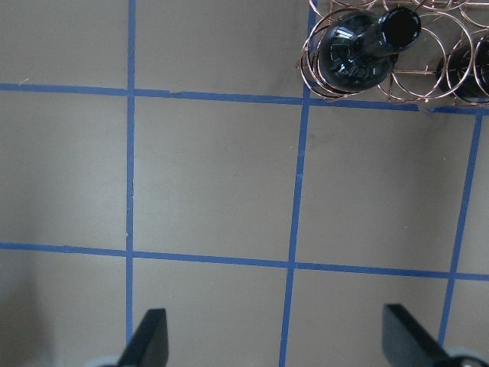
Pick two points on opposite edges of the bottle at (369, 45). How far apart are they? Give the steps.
Physical size ≈ 6.6 cm
Edges: (340, 17), (392, 68)
Size in the image = √((392 − 340)² + (68 − 17)²) = 73 px
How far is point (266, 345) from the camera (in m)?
0.555
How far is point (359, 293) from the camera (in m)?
0.534
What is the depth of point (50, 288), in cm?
55.2
